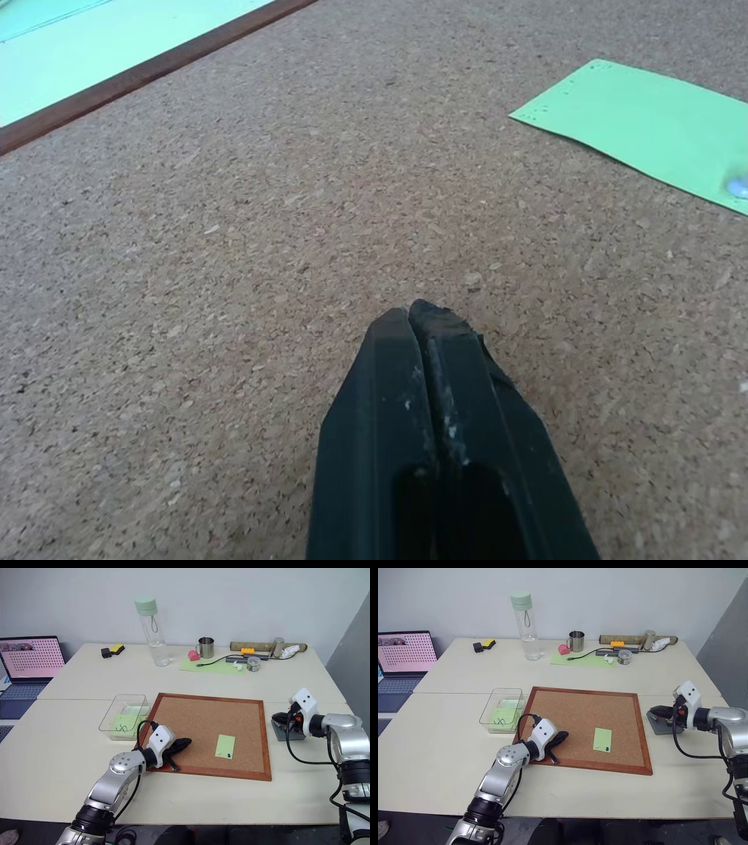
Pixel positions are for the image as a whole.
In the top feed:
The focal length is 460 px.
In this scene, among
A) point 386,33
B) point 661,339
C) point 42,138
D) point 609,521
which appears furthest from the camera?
point 386,33

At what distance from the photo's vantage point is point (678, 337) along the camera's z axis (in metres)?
0.098

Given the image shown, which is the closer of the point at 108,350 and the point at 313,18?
the point at 108,350

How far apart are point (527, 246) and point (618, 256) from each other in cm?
2.2

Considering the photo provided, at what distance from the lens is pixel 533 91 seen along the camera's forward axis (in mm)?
164

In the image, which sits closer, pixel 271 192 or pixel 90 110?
pixel 271 192

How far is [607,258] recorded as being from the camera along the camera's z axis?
114 mm

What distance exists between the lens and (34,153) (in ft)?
0.584

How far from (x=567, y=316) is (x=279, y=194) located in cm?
9.0

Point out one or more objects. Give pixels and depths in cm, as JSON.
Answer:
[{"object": "note", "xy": [655, 116], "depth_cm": 14.7}]

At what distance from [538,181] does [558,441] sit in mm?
77

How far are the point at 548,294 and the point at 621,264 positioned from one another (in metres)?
0.021

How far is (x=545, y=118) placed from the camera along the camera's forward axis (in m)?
0.153

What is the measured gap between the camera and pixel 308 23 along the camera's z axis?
225mm

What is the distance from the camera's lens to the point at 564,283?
110 millimetres

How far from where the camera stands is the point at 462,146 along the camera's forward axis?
148mm

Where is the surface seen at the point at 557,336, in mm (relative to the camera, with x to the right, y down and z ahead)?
(41, 12, 102)

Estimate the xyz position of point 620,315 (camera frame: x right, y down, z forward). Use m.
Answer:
(0.056, 0.007, 0.103)
